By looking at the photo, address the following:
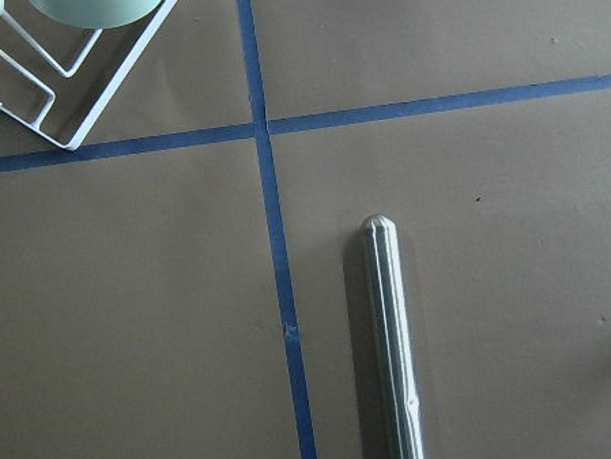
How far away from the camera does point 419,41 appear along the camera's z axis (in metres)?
0.419

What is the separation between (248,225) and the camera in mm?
410

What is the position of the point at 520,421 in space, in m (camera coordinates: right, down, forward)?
(0.139, 0.124, 0.414)

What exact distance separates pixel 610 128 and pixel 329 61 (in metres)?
0.194

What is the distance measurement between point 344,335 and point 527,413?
0.129 meters

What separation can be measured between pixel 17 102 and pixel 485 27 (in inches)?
12.24

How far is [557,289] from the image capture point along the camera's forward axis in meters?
0.417

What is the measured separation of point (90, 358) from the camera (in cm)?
40.3

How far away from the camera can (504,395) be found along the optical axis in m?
0.414

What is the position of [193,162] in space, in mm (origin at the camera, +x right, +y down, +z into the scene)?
(-72, -43, 410)

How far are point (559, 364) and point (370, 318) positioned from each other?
0.128 metres

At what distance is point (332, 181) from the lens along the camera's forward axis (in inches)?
16.26

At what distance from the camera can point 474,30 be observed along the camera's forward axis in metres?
0.420

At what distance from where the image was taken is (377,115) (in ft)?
1.366

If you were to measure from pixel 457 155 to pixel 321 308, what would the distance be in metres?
0.135

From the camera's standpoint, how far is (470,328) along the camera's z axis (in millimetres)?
414

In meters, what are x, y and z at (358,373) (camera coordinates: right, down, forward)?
(0.034, 0.092, 0.410)

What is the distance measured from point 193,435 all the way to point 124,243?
0.423ft
